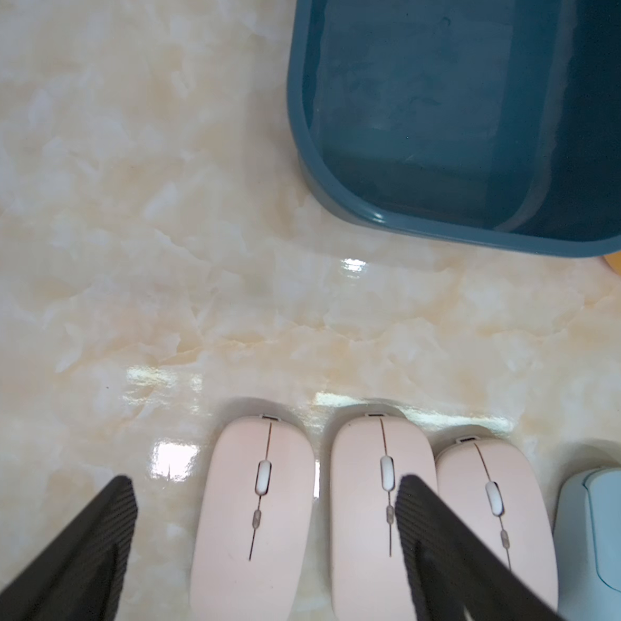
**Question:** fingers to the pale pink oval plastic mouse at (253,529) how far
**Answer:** 4.1 in

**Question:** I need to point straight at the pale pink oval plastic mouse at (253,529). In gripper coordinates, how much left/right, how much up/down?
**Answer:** 0.3 in left and 3.6 in down

